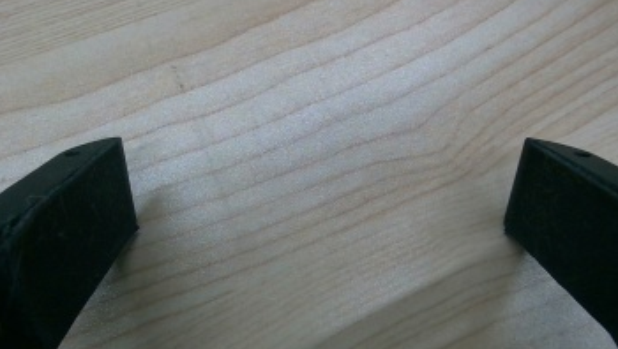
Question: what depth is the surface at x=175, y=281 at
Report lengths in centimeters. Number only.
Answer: 10

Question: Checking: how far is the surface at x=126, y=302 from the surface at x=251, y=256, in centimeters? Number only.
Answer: 3

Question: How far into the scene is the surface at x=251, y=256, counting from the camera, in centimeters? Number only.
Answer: 10

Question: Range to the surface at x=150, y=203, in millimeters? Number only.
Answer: 105

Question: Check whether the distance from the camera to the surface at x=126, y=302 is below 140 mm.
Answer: Yep.

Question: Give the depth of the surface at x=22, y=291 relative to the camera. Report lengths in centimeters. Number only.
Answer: 5

